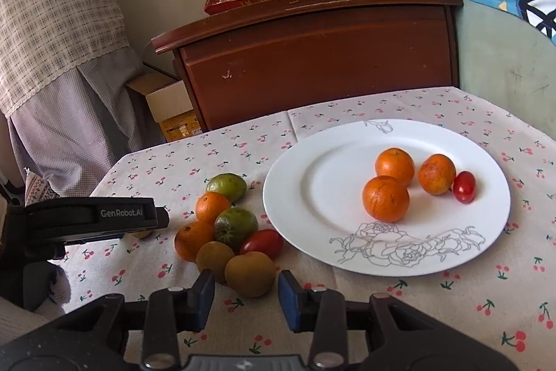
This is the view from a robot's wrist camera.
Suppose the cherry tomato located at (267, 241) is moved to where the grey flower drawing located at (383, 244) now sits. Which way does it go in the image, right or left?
right
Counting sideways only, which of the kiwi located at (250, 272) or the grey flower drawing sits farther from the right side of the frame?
the kiwi
